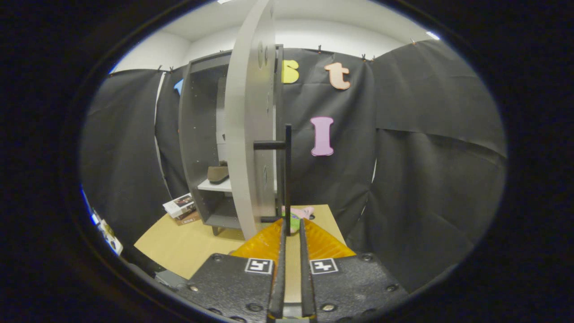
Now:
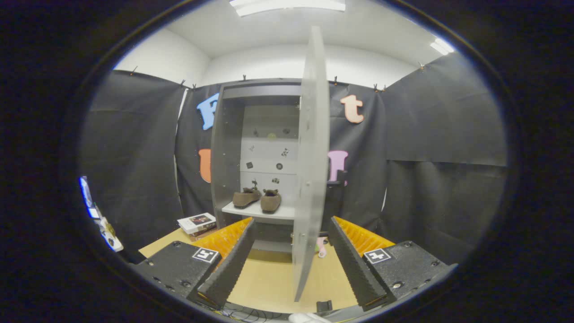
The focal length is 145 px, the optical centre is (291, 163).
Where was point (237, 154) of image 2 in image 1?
[212, 126]
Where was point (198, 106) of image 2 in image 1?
[175, 86]
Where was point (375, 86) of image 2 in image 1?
[363, 56]
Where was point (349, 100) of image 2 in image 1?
[334, 67]
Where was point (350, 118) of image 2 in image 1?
[335, 84]
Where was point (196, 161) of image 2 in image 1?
[176, 140]
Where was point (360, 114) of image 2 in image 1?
[346, 81]
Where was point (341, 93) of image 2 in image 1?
[326, 61]
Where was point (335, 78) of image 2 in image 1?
[319, 47]
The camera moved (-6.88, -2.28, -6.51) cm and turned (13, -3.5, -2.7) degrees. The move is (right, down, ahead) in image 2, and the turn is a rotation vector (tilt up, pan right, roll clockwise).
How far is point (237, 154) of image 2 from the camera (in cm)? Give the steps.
In image 1: (212, 126)
Lens distortion: too large to triangulate
Depth by eye ≈ 77.7 cm
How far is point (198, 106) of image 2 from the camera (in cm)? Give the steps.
In image 1: (175, 86)
Lens distortion: too large to triangulate
Depth by eye ≈ 106.2 cm
